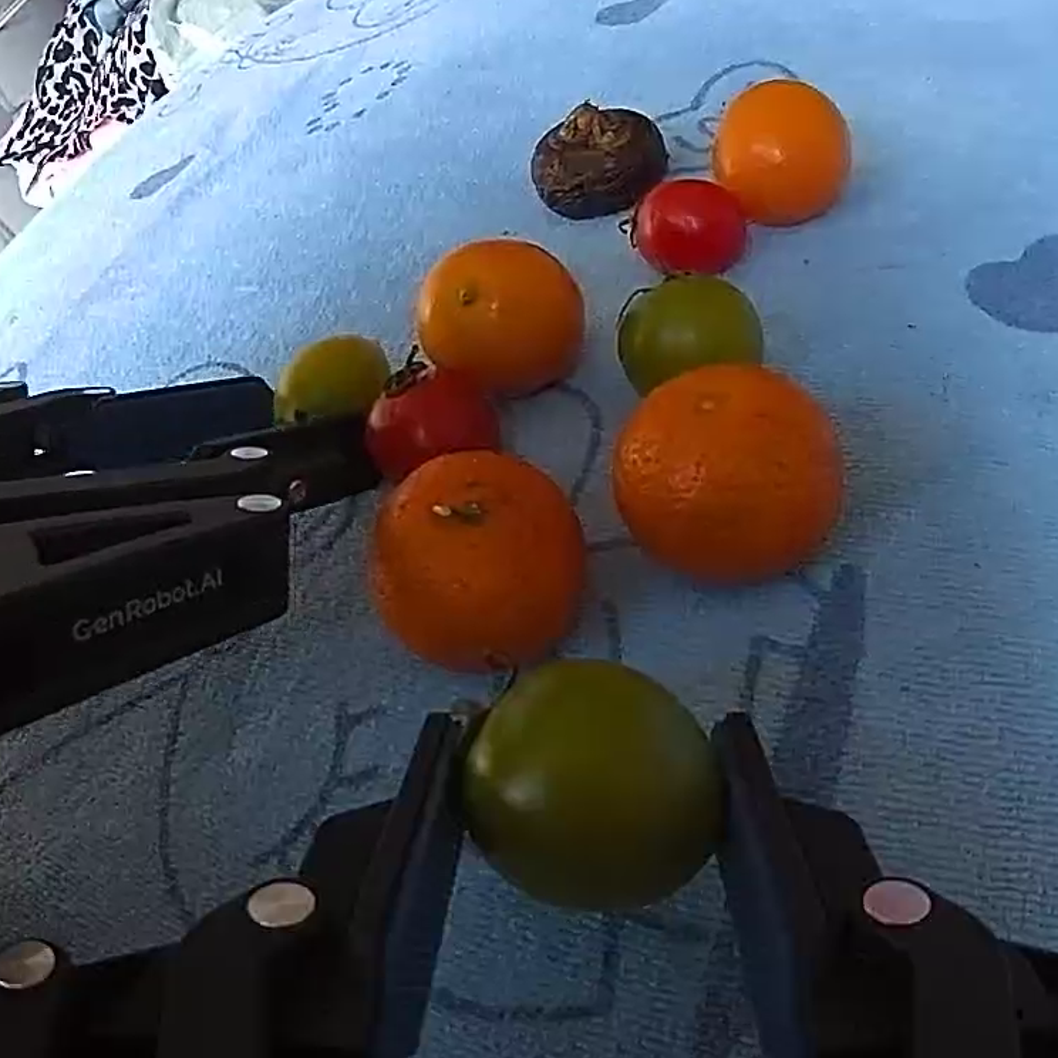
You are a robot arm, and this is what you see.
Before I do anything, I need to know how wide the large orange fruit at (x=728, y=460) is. 3.9 centimetres
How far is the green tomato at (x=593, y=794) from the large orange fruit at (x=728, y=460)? 6.1 centimetres
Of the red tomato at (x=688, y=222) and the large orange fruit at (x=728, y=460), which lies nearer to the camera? the large orange fruit
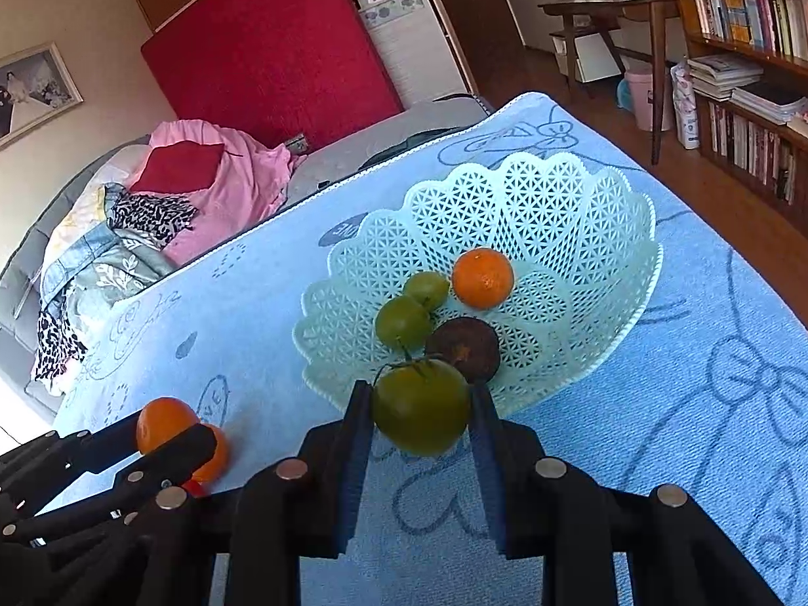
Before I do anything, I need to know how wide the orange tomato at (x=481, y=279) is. 3.8 centimetres
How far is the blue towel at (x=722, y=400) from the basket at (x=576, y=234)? 14.1 centimetres
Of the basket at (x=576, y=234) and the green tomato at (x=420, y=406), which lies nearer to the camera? the green tomato
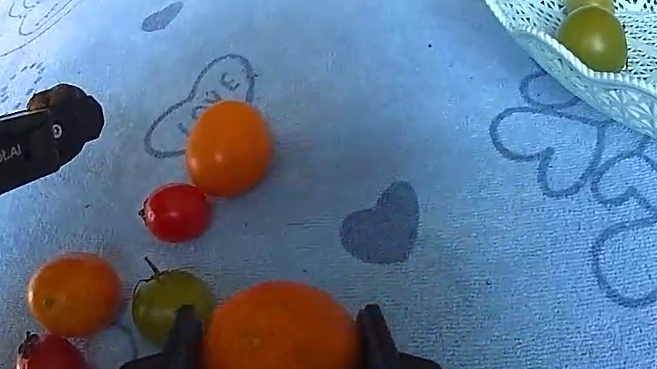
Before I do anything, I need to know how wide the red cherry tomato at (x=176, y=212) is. 3.0 centimetres
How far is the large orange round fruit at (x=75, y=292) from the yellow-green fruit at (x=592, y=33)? 23.5 centimetres
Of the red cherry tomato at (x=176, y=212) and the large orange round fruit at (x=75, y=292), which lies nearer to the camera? the large orange round fruit
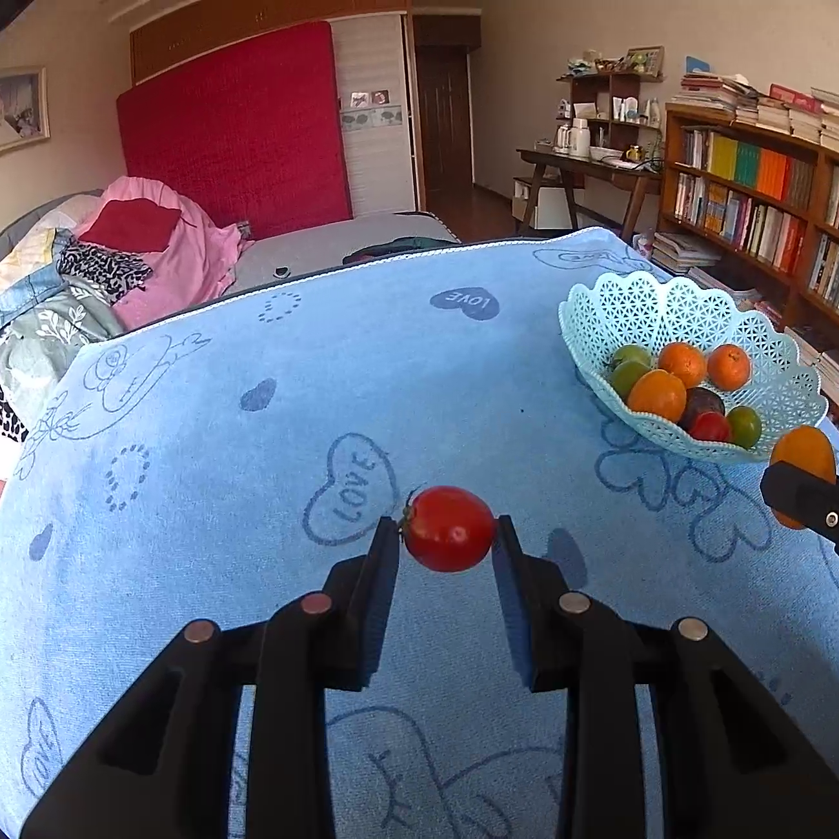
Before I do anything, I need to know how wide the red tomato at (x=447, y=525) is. 2.7 centimetres
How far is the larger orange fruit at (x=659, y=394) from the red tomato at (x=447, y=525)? 17.3 centimetres
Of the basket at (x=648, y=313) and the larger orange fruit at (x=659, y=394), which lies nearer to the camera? the larger orange fruit
